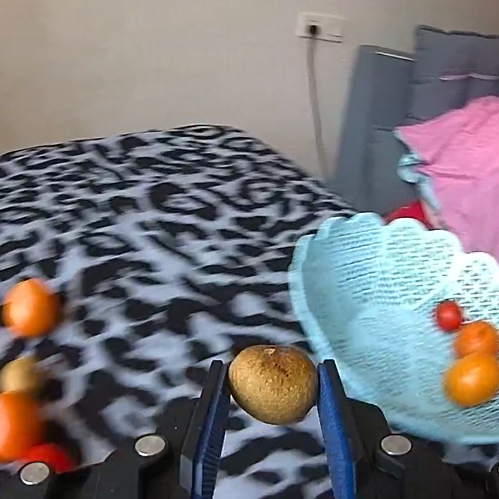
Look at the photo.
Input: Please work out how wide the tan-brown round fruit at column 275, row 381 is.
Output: 26 millimetres
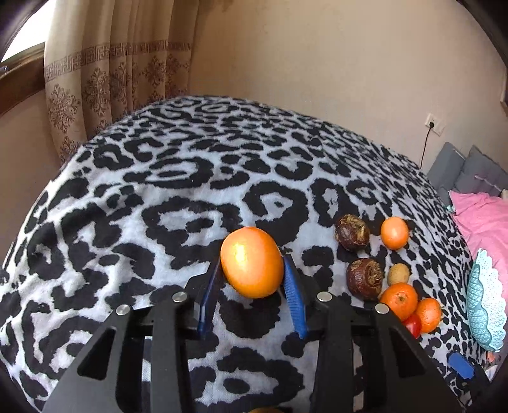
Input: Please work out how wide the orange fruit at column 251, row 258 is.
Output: 34 millimetres
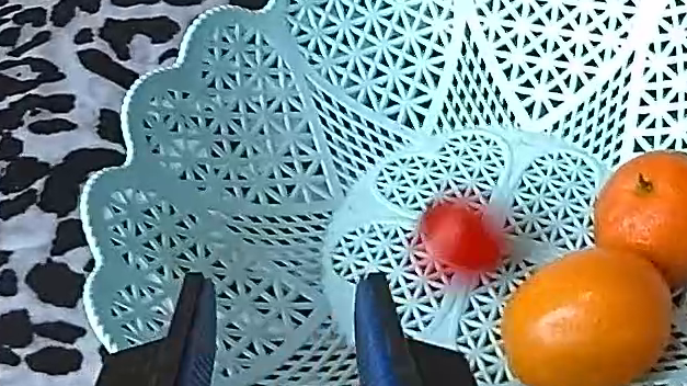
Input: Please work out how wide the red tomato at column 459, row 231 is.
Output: 26 millimetres
